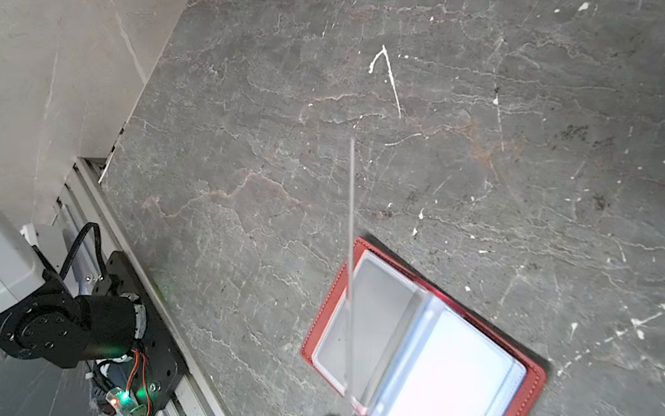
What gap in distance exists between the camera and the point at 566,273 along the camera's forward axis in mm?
253

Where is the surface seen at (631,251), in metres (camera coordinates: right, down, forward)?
(0.171, 0.023, 0.235)

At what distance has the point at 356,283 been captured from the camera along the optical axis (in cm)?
32.8

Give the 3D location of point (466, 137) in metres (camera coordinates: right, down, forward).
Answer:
(0.099, -0.048, 0.306)

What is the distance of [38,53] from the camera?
585 millimetres

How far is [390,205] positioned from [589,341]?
15.8cm

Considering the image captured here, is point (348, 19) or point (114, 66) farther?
point (114, 66)

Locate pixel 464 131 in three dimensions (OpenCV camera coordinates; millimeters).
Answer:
(98, -53, 307)

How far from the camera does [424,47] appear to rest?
341 mm

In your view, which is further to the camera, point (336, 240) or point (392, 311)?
point (336, 240)

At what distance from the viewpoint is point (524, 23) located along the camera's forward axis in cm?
29.4

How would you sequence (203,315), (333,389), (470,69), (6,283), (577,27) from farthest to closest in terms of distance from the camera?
(203,315), (6,283), (333,389), (470,69), (577,27)

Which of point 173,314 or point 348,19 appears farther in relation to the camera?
point 173,314

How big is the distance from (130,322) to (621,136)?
18.84 inches

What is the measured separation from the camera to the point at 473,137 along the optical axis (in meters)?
0.303

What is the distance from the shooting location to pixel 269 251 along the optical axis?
40.1cm

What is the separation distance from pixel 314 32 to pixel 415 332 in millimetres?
288

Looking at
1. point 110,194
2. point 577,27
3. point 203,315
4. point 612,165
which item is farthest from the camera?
point 110,194

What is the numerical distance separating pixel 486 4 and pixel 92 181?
0.587 metres

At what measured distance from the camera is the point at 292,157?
15.97 inches

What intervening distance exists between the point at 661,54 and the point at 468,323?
193 millimetres

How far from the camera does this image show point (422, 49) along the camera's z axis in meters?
0.342

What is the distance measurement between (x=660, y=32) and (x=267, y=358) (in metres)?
0.365
